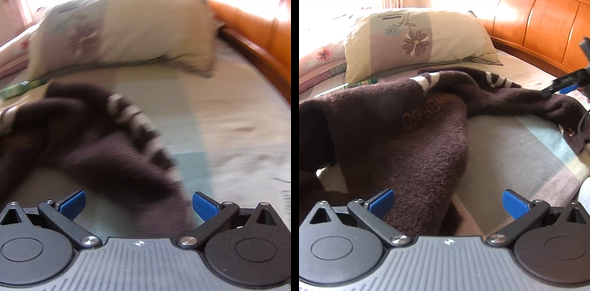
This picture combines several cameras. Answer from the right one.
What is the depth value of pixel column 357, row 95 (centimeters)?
~24 centimeters
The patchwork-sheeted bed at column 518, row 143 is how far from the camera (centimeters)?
~33 centimeters
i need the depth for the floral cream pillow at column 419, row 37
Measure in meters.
~0.52 meters
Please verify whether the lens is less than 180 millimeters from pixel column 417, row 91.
No
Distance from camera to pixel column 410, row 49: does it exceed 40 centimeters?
Yes
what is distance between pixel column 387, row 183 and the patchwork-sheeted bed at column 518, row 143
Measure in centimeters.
~26 centimeters
